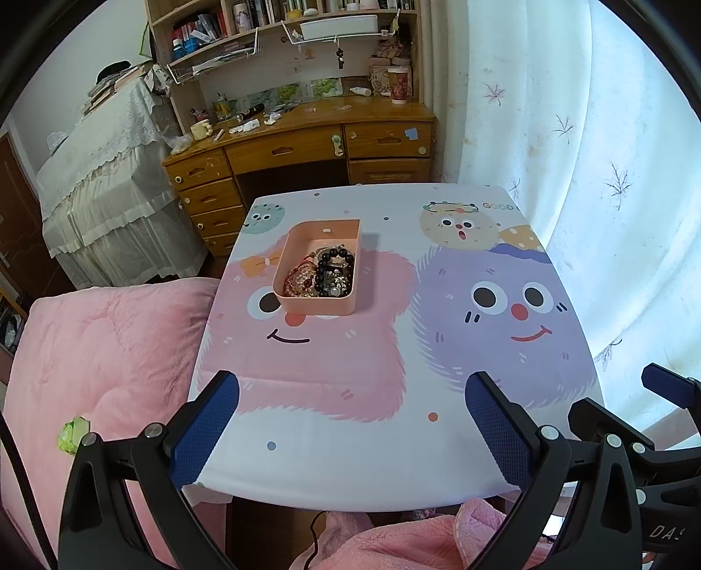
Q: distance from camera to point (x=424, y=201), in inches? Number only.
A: 22.3
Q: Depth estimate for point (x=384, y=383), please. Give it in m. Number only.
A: 0.344
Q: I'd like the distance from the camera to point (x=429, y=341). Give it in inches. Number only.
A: 14.6
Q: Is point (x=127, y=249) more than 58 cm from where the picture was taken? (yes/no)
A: Yes.
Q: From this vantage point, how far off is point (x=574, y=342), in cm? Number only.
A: 32.8
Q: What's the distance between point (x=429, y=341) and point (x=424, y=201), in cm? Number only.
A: 34.6
